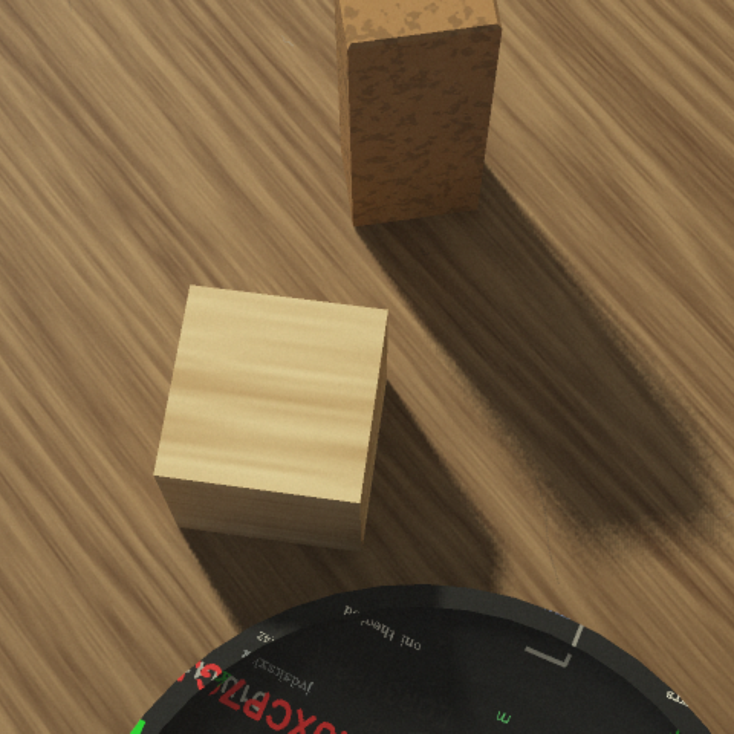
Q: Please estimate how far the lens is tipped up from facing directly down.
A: 20°
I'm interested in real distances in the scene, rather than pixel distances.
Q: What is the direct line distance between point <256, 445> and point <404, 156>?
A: 7 centimeters
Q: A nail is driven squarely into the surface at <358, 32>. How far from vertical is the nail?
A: 0°
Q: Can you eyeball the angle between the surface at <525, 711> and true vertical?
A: 64°
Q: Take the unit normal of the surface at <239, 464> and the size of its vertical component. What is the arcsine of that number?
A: 90°
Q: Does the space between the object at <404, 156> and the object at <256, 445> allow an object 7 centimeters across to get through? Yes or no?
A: No
